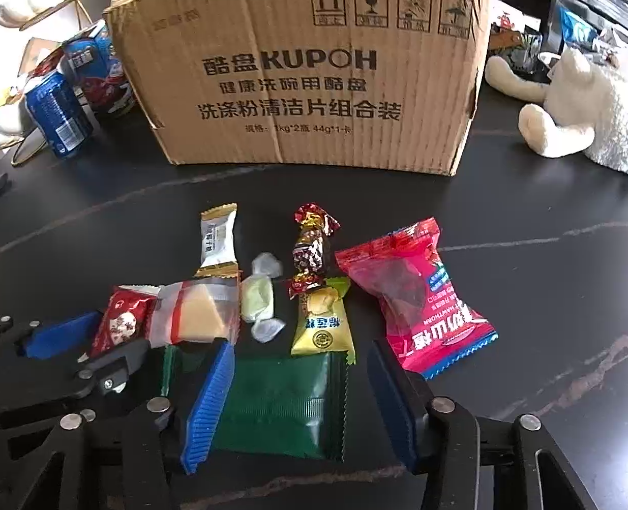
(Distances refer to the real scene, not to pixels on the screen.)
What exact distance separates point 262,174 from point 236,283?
9.7 cm

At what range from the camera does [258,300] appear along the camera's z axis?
6.34 inches

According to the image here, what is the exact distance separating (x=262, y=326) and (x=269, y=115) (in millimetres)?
133

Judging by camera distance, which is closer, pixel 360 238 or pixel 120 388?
pixel 120 388

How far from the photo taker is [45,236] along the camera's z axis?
222 mm

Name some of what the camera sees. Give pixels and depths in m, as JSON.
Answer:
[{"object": "green packet", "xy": [285, 403], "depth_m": 0.130}, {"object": "dark tabletop", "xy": [549, 276], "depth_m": 0.162}, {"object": "cardboard box", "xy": [300, 62], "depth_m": 0.154}]

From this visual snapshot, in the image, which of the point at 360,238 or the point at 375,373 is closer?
the point at 375,373

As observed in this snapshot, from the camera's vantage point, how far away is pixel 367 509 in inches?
4.19

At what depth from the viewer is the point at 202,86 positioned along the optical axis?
0.174m

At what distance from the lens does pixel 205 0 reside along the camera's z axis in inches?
4.75

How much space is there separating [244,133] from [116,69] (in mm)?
261

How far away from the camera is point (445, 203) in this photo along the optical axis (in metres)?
0.200

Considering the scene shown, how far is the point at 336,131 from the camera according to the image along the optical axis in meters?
0.196

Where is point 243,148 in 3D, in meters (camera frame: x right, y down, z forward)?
(-0.052, -0.080, 0.221)

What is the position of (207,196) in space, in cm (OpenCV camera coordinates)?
(-7.9, -4.4, 22.2)

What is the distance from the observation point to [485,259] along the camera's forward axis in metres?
0.173

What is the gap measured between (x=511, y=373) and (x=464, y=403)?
33 millimetres

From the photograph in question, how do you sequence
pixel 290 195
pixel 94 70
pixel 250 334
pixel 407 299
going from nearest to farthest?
pixel 407 299 → pixel 250 334 → pixel 290 195 → pixel 94 70
